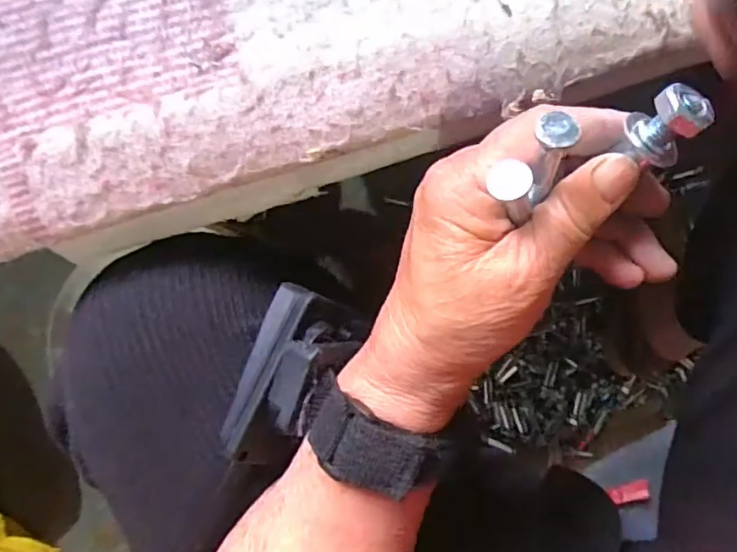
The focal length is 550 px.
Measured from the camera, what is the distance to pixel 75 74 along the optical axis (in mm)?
247

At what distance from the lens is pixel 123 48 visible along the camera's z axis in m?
0.246

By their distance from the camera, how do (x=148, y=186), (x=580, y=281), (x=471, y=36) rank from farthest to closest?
(x=580, y=281)
(x=148, y=186)
(x=471, y=36)

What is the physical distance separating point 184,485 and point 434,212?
16.7 centimetres

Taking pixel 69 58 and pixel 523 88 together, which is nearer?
pixel 523 88

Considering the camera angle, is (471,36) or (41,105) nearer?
(471,36)

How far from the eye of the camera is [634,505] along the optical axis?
1.239 ft

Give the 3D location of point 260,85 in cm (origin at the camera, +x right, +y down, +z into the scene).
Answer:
(-4.4, -8.2, 23.5)

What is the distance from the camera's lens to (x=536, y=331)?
634 millimetres

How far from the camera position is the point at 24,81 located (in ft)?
0.820

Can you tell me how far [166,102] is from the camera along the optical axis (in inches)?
9.25

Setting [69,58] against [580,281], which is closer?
[69,58]

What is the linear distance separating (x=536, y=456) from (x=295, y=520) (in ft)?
1.685

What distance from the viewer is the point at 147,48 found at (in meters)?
0.245

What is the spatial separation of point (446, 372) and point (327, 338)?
0.198 feet

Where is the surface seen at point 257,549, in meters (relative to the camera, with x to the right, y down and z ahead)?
(-0.038, 0.101, 0.232)

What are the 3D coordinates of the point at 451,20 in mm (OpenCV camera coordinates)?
(37, -111, 222)

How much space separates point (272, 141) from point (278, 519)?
0.148 metres

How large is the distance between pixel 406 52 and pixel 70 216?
0.154m

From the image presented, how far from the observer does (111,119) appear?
239 millimetres

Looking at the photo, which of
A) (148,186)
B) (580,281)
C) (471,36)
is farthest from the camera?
(580,281)

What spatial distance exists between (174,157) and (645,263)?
0.193 meters

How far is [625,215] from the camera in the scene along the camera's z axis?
0.196 metres
